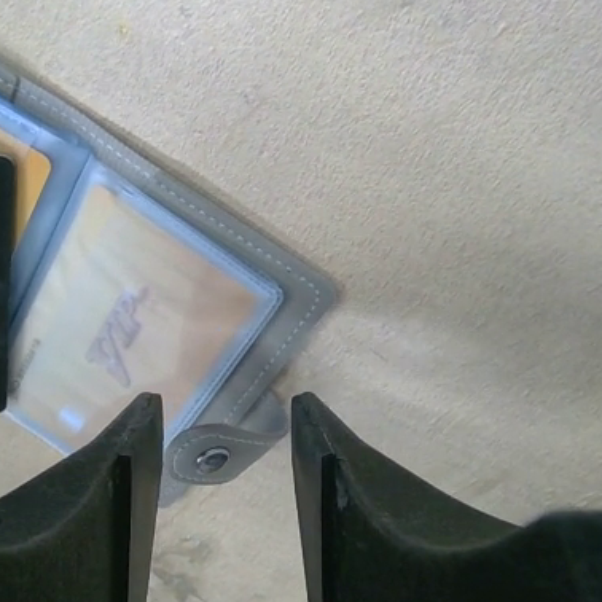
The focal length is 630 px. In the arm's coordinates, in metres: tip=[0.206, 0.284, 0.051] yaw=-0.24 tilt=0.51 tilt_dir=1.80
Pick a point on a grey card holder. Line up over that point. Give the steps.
Grey card holder: at (244, 419)
Spot straight below the gripper: (257, 346)
Gap right in the image: about -0.005 m
Gap up in the image: about -0.027 m
Image right, in the arm's axes = (cos(yaw), sin(yaw)) = (cos(-0.24), sin(-0.24)) = (0.971, -0.238)
Image up, in the arm's axes = (-sin(yaw), cos(yaw)) = (0.238, 0.971)
Move = gap right * image right + gap up * image up = -0.005 * (0.971, -0.238) + (-0.027) * (0.238, 0.971) = (-0.011, -0.025) m
Goal = tip + move = (0.206, 0.284) + (-0.011, -0.025) = (0.195, 0.259) m
Length of the move = sqrt((-0.011)^2 + (-0.025)^2) = 0.027 m
Lined up to begin with (within 0.02 m)? 0.027 >= 0.02, so no
